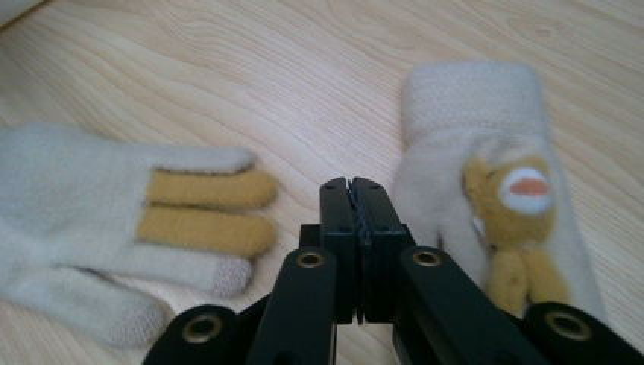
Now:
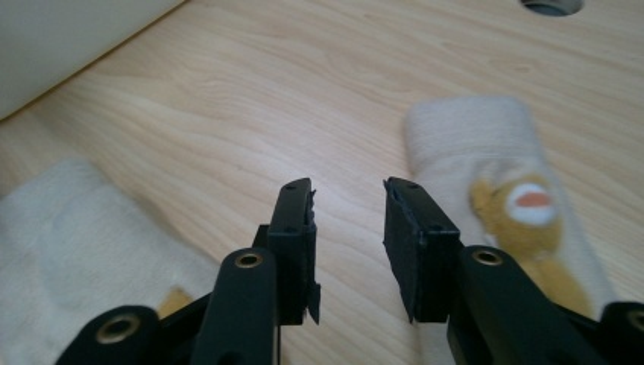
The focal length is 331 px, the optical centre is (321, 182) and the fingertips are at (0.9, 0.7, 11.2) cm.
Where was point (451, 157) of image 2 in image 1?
[449, 130]
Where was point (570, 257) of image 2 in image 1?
[558, 248]
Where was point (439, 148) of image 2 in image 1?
[437, 119]
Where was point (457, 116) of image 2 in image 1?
[462, 83]
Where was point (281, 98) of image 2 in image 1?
[272, 47]
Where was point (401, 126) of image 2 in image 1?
[400, 90]
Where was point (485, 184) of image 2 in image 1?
[481, 164]
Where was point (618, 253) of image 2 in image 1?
[609, 245]
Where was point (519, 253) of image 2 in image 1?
[505, 242]
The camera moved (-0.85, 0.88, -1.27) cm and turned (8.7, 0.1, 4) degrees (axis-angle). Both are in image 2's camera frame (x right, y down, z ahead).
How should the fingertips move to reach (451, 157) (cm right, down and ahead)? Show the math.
Same point in image 1: (449, 130)
Lens distortion: small
With the camera's turn undone = (449, 130) rotated by (-8.7, -0.1, -4) degrees = (444, 172)
Disparity in y = 172 − 157 = 15 px
Pixels from centre = 172 − 182 = -10 px
Depth = (focal length × move down − pixels from centre × move ahead) ÷ disparity = (331 × 0.88 − (-10) × (-1.27)) ÷ 15 = (291.28 − 12.7) ÷ 15 = 278.58 ÷ 15 = 18.6 cm
Right of the camera = (x − centre x) × depth ÷ focal length = (451 − 321) × 18.6 ÷ 331 = 7.3 cm
Down from the camera = (y − centre y) × depth ÷ focal length = (157 − 182) × 18.6 ÷ 331 = -1.4 cm
From the fingertips = (right, down, depth) − fingertips = (7.3, -1.4, 18.6) − (0.9, 0.7, 11.2) = (6.4, -2.1, 7.4) cm
Between the fingers? no
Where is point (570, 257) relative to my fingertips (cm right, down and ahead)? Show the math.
Same point in image 1: (558, 248)
Lens distortion: small
With the camera's turn undone = (558, 248) rotated by (-8.7, -0.1, -4) degrees = (572, 284)
Disparity in y = 284 − 257 = 27 px
Pixels from centre = 284 − 182 = 102 px
Depth = (focal length × move down − pixels from centre × move ahead) ÷ disparity = (331 × 0.88 − 102 × (-1.27)) ÷ 27 = (291.28 − (-129.54)) ÷ 27 = 420.82 ÷ 27 = 15.6 cm
Right of the camera ≈ 11.9 cm
Down from the camera ≈ 3.6 cm
From the fingertips = (right, down, depth) − fingertips = (11.9, 3.6, 15.6) − (0.9, 0.7, 11.2) = (11.0, 2.9, 4.4) cm
Between the fingers? no
